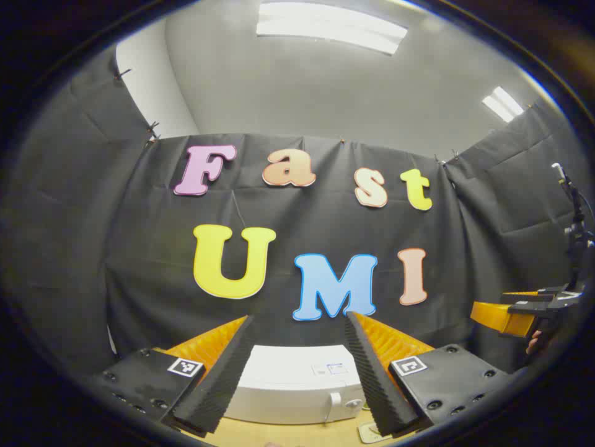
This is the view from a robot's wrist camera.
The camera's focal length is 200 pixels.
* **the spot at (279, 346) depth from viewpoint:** 642 millimeters
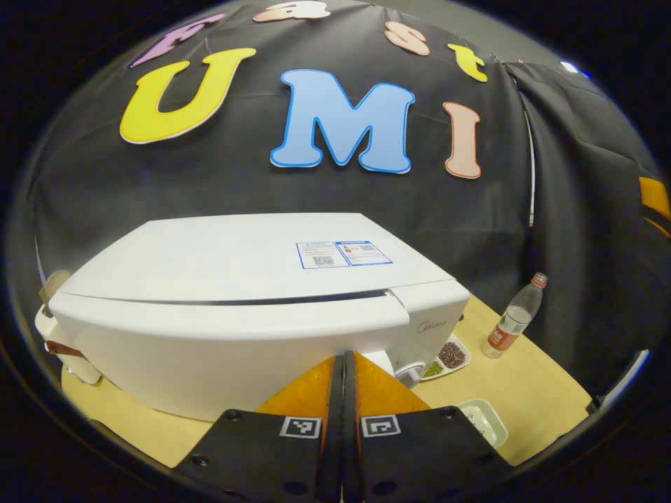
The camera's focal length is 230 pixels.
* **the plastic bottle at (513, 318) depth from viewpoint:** 321 millimeters
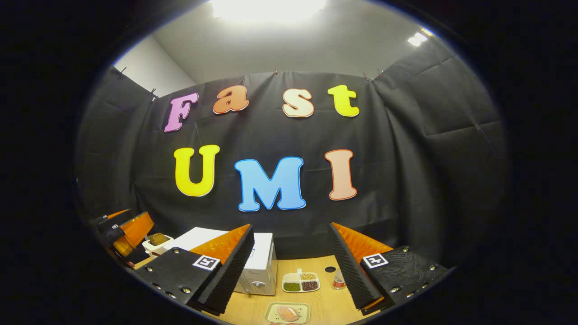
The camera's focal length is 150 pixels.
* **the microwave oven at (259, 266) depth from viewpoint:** 319 millimeters
